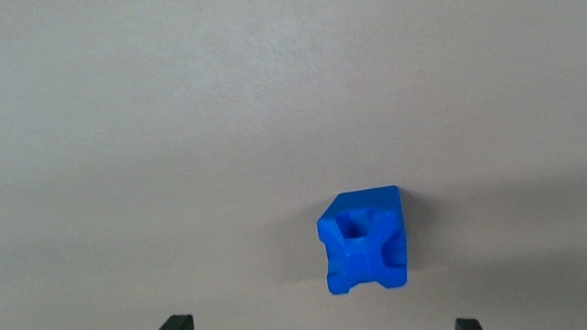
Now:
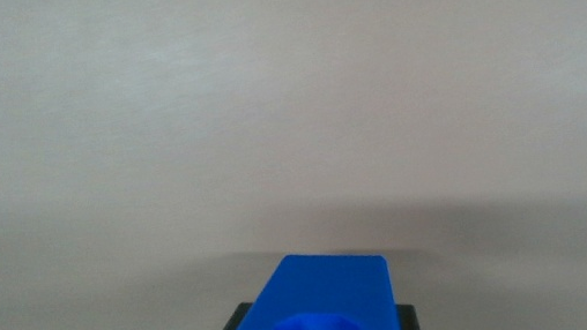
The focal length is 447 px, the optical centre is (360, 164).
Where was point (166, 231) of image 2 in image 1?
[330, 123]
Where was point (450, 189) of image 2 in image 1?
[547, 60]
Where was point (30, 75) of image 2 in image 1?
[222, 22]
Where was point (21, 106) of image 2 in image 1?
[219, 46]
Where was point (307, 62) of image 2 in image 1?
out of view
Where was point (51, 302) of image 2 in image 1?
[257, 185]
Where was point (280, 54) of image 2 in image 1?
out of view
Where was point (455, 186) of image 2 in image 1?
[552, 57]
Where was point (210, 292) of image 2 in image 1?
[367, 165]
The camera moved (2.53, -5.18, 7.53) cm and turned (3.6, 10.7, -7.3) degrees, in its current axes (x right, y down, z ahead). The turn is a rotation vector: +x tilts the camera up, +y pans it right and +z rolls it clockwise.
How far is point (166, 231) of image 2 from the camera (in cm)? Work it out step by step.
Match in image 1: (330, 123)
Lens distortion: small
Corrected for the turn = (330, 123) rotated by (-3.6, -10.7, 7.3) degrees = (248, 141)
Disparity in y = 141 − 231 = -90 px
Pixels from centre = 141 − 164 = -23 px
Depth = (focal length × move down − pixels from centre × move ahead) / disparity = (447 × (-5.18) − (-23) × 7.53) / (-90) = (-2315.46 − (-173.19)) / (-90) = -2142.27 / (-90) = 23.8 cm
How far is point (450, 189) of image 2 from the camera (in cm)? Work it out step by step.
Match in image 1: (547, 60)
Lens distortion: small
Corrected for the turn = (547, 60) rotated by (-3.6, -10.7, 7.3) degrees = (463, 112)
Disparity in y = 112 − 189 = -77 px
Pixels from centre = 112 − 164 = -52 px
Depth = (focal length × move down − pixels from centre × move ahead) / disparity = (447 × (-5.18) − (-52) × 7.53) / (-77) = (-2315.46 − (-391.56)) / (-77) = -1923.9 / (-77) = 25.0 cm
